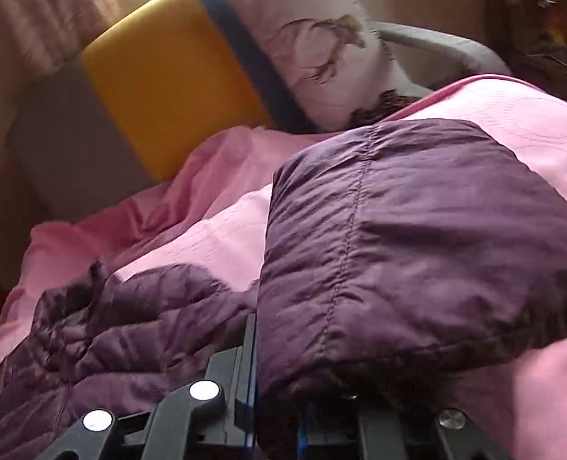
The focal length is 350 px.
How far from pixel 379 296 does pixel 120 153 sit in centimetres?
98.2

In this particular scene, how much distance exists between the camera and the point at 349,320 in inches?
2.85

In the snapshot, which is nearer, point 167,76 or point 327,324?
point 327,324

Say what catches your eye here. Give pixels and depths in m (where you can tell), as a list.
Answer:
- cluttered wooden shelf (565, 6)
- sleeve (425, 246): 0.082 m

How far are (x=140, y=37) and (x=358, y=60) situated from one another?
0.581 m

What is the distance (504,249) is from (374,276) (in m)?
0.035

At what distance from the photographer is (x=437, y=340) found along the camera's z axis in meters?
0.064

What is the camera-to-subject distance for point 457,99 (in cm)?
44.6

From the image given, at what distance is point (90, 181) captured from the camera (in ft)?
2.995

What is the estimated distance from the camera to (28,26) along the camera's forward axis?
2.379 feet

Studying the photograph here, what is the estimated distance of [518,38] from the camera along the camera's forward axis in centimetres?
109.2

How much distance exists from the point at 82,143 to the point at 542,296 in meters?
1.064

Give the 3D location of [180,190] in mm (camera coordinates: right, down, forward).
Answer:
(-265, -104, 865)

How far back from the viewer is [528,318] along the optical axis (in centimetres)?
6.3

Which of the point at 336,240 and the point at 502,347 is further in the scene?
the point at 336,240

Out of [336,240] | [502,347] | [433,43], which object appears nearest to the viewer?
[502,347]

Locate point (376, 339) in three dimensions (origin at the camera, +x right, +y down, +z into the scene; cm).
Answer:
(1.9, 2.3, 6.8)

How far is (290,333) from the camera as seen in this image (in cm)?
7.8
